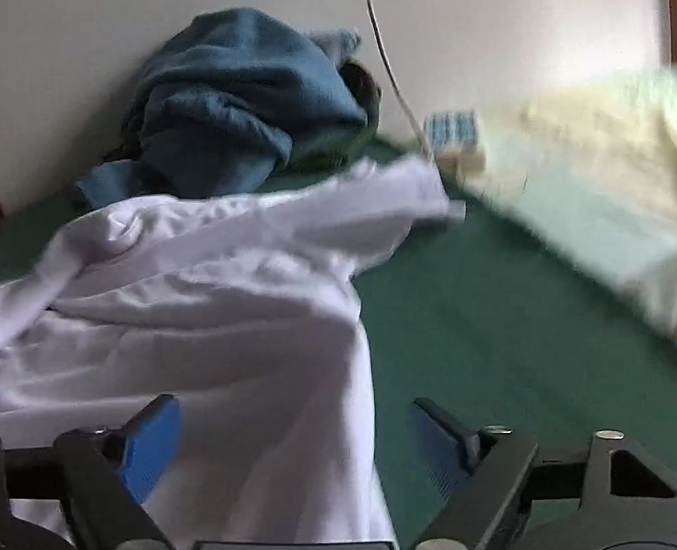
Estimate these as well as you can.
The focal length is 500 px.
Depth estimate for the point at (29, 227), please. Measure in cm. 58.3 centimeters.
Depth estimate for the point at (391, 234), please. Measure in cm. 34.6 centimeters.
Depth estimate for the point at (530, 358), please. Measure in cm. 24.7 centimeters.
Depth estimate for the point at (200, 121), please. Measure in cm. 48.5 centimeters.
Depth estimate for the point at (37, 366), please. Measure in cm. 31.8 centimeters.
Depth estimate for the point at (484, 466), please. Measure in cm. 8.2 centimeters.
